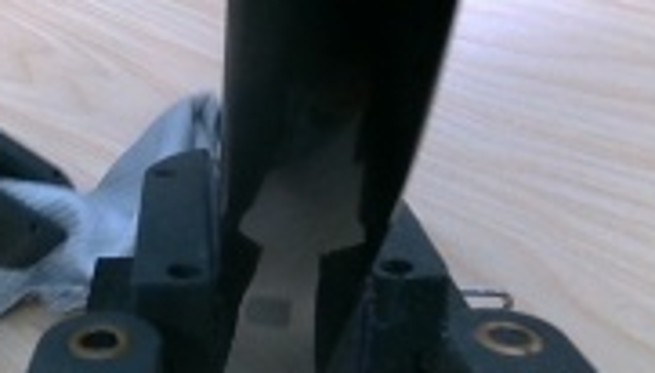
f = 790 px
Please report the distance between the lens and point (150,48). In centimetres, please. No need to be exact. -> Somewhere near 35 centimetres.
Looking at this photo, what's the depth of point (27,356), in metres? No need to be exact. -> About 0.24 metres from the camera.
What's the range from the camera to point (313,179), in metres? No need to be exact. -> About 0.07 metres from the camera.
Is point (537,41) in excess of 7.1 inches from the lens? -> yes
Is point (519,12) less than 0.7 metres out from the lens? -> yes
